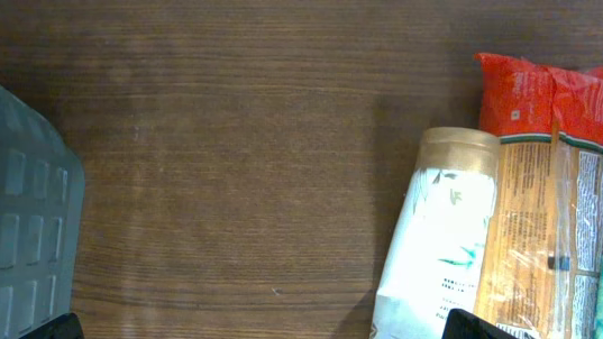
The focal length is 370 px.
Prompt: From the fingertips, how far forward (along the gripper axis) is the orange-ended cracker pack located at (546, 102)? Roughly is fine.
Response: 17 cm

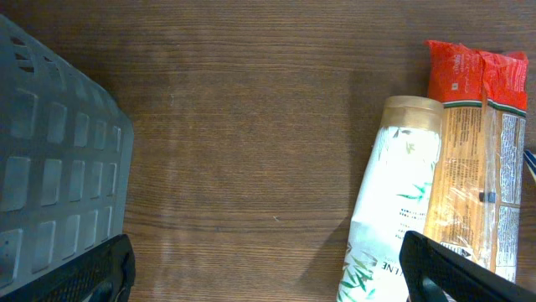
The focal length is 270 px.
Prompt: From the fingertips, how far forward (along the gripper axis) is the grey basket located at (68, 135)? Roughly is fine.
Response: 9 cm

